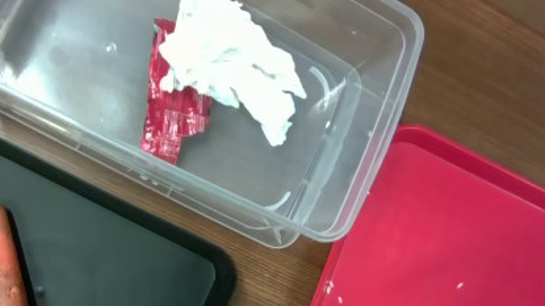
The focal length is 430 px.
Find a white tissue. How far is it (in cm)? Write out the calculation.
Position in the image: (225, 59)
Edges: (176, 25), (304, 90)
Size in the image = √((304 − 176)² + (90 − 25)²) = 144 px
Actual size ≈ 12.4 cm
Distance from the camera = focal length × actual size / size in the image = 430 × 12.4 / 144 = 37.0 cm
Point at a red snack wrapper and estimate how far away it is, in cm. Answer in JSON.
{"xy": [177, 108], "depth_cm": 35.1}
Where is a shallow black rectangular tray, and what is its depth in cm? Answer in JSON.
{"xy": [131, 279], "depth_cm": 35.4}
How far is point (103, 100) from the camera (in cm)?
36.2
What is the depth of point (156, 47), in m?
0.351
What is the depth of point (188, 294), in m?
0.360
